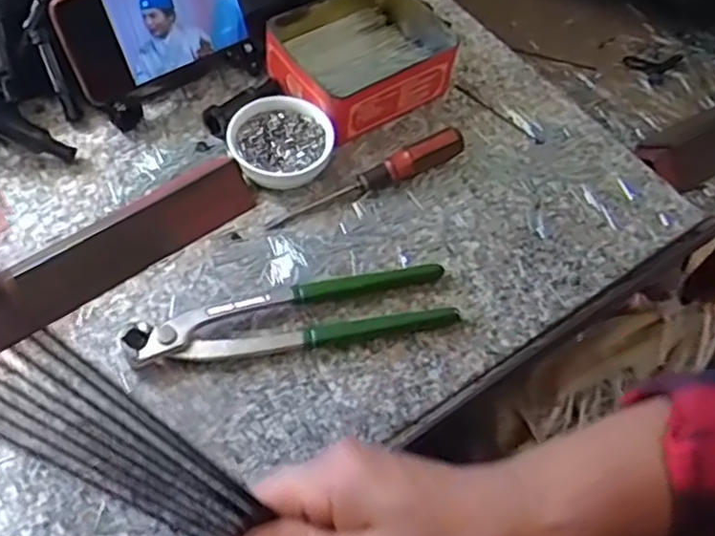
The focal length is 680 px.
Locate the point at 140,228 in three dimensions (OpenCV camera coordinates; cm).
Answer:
(-14.0, -2.5, 42.8)

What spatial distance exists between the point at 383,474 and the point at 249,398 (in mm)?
131

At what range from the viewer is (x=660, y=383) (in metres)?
0.353

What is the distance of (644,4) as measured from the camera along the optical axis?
0.661 meters

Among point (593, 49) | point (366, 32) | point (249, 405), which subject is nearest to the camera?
point (249, 405)

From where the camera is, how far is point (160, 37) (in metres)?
0.473

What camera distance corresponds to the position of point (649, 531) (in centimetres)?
29.9

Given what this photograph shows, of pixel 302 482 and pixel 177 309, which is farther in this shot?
pixel 177 309

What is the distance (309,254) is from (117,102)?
0.600ft

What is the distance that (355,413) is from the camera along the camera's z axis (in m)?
0.399

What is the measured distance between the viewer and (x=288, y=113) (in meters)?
0.487

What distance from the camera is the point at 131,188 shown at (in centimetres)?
46.3

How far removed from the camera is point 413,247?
0.464 meters

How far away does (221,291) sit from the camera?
429 mm

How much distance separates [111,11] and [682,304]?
0.743m

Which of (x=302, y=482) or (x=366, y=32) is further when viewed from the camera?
(x=366, y=32)

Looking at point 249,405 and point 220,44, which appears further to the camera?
point 220,44

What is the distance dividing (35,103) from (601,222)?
0.426m

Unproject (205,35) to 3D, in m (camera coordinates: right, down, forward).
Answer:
(-0.114, -0.175, 0.493)

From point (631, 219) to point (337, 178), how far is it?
0.209m

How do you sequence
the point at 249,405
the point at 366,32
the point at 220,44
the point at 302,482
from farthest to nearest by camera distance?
the point at 366,32
the point at 220,44
the point at 249,405
the point at 302,482

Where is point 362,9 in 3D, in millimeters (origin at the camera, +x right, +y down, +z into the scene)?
(4, -223, 571)

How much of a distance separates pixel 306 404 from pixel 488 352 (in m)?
0.117
